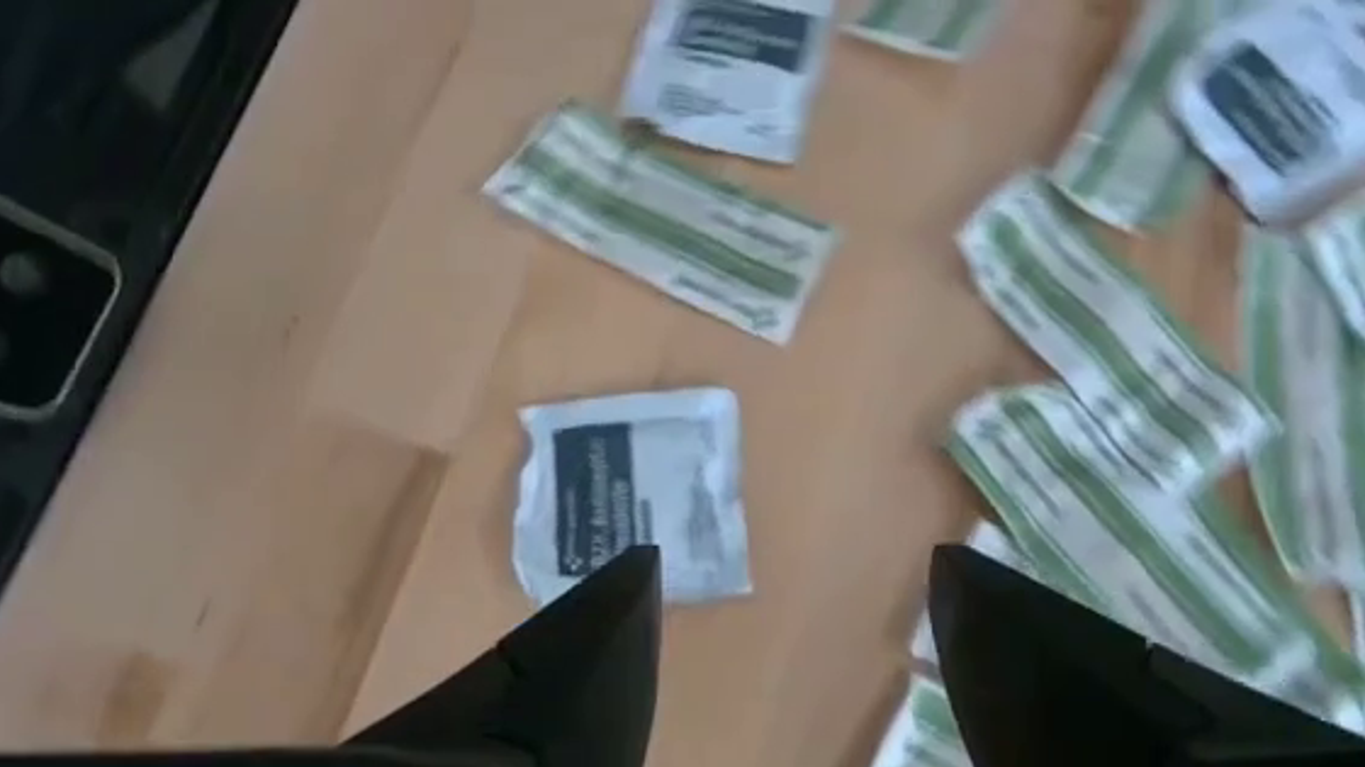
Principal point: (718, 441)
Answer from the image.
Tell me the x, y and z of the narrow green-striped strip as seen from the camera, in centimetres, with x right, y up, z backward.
(-2.0, 5.5, -20.6)
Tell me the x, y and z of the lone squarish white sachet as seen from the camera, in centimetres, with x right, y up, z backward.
(-2.5, -1.4, -19.1)
